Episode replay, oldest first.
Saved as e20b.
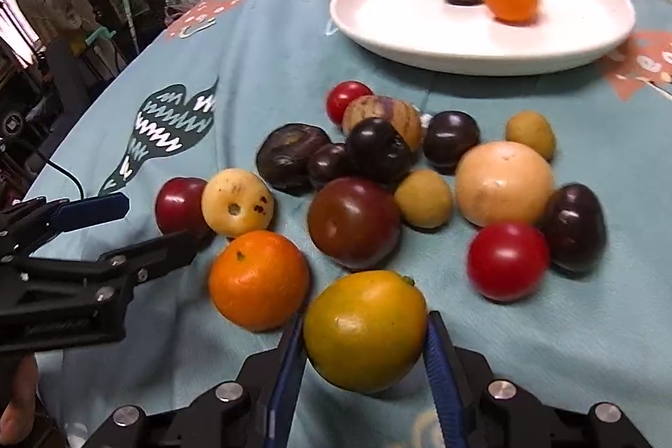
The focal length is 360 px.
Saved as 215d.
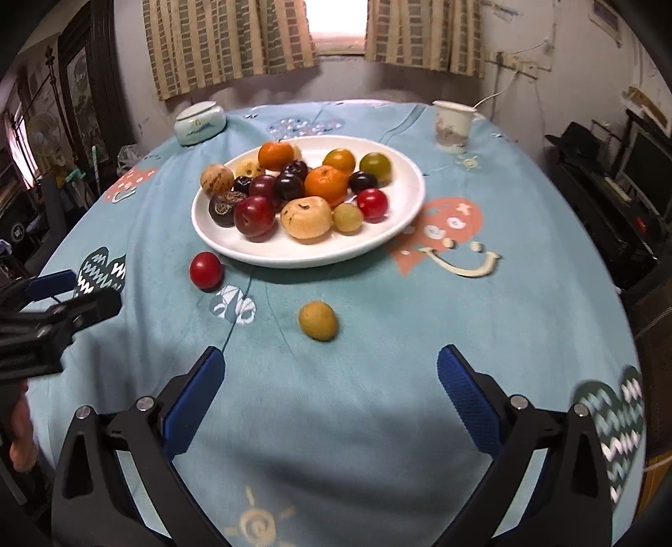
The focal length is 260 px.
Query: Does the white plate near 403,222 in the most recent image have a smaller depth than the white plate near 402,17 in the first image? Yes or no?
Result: yes
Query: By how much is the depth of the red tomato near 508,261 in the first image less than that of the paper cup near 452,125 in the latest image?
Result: 20.5 centimetres
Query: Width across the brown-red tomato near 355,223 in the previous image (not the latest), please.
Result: 4.1 centimetres
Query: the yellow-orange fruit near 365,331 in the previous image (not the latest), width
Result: 3.8 centimetres
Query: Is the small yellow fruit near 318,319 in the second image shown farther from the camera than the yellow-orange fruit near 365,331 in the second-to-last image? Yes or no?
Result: yes
